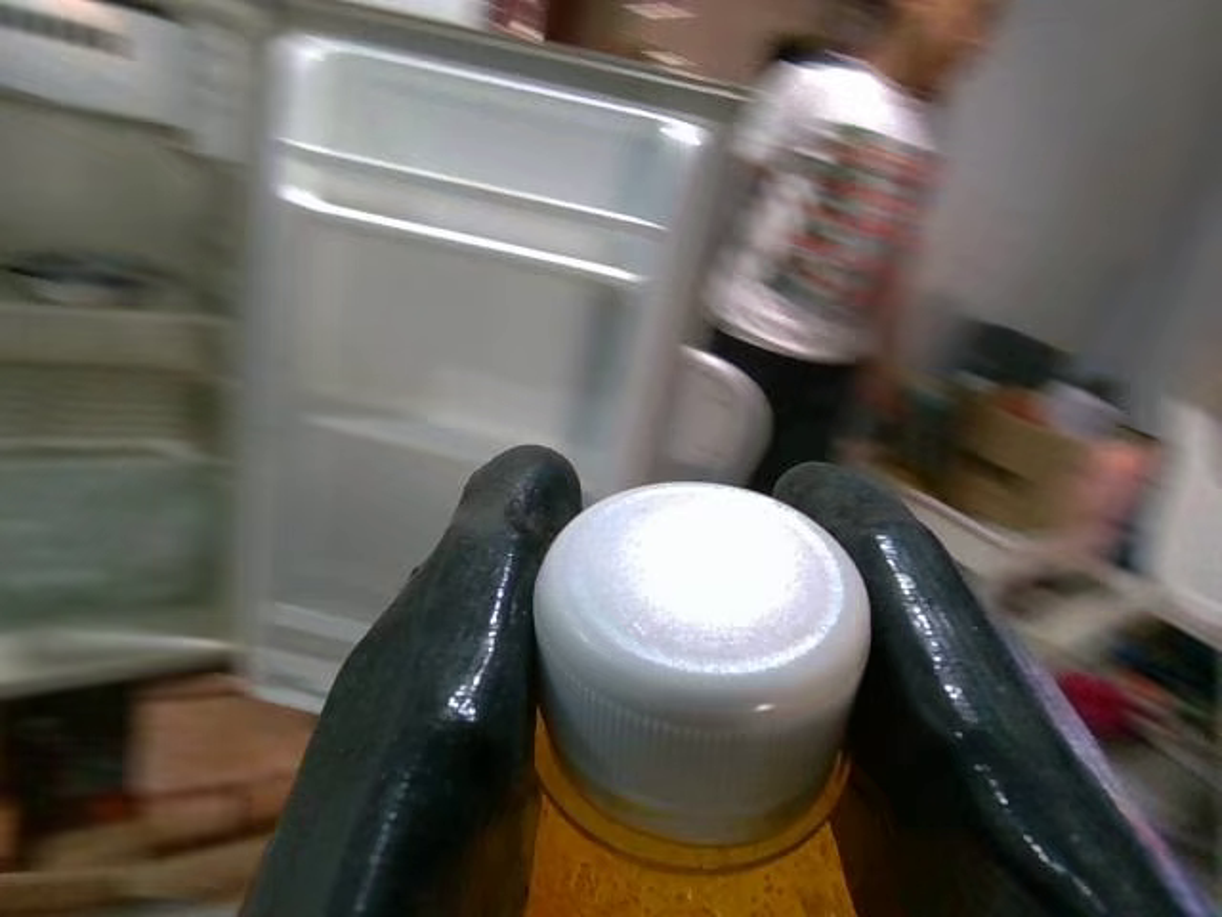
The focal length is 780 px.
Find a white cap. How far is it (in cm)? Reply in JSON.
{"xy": [701, 616], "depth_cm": 6.3}
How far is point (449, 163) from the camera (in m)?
0.721
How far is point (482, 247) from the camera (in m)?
0.698
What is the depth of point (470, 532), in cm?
7.4
